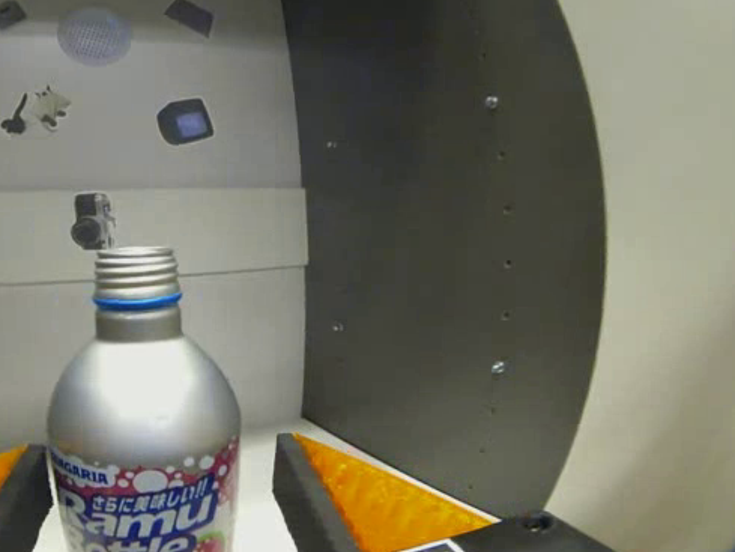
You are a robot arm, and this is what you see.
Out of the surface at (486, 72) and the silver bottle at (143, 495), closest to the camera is the silver bottle at (143, 495).
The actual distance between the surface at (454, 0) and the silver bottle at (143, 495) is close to 0.32 m.
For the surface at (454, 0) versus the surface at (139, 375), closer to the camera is the surface at (139, 375).
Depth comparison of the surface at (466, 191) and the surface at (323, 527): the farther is the surface at (466, 191).
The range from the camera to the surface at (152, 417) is 0.12 m.
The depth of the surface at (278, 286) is 0.42 m.
